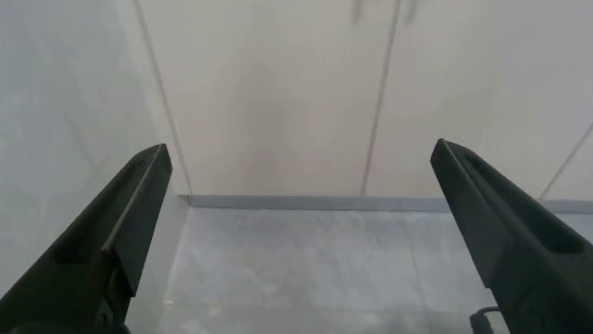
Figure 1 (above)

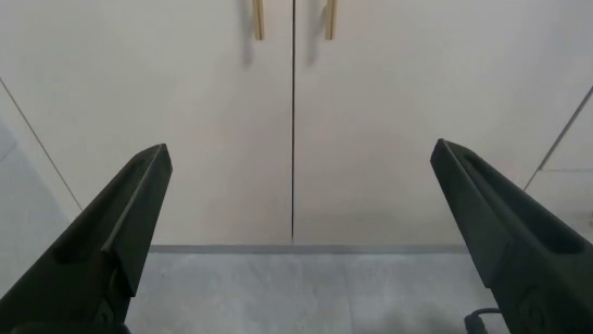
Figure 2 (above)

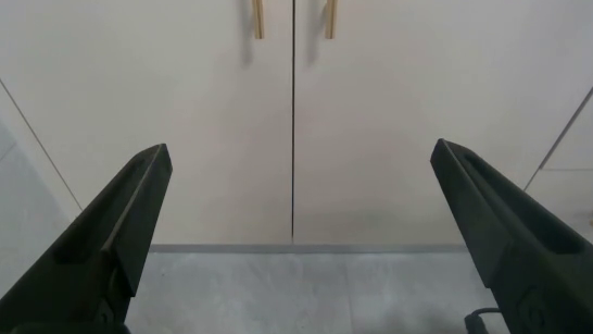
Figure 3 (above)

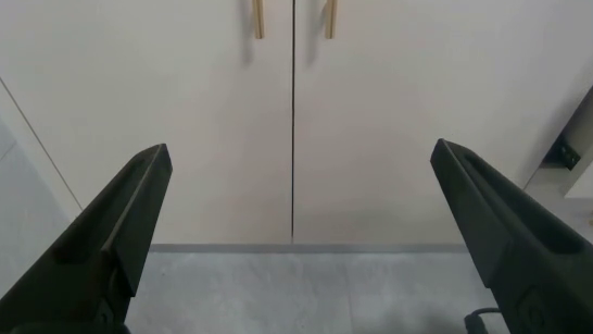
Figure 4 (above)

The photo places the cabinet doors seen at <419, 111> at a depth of 48 cm.
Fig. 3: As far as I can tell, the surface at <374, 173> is 55 cm from the camera.
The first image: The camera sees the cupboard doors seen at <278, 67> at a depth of 57 cm.
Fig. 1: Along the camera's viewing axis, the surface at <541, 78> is 61 cm out.
